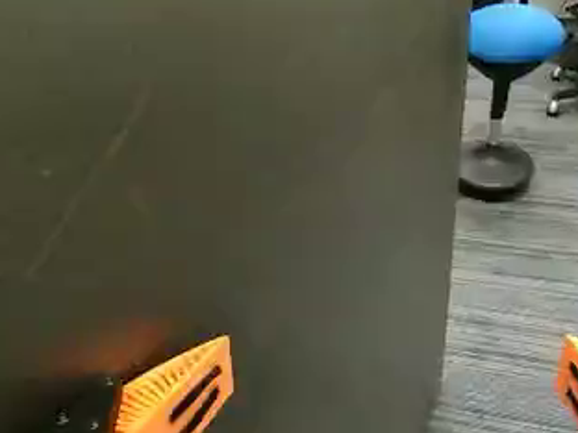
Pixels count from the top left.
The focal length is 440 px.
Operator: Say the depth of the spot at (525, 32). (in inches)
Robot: 47.0 inches.
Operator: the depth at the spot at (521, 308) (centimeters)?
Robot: 117.4 centimeters.
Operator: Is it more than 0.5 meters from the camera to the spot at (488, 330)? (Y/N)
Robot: Y.
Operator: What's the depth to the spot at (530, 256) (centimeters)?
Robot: 130.8 centimeters.
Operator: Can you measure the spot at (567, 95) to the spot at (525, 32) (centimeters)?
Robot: 91.6 centimeters.
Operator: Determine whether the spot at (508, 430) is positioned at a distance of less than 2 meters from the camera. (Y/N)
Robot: Y.
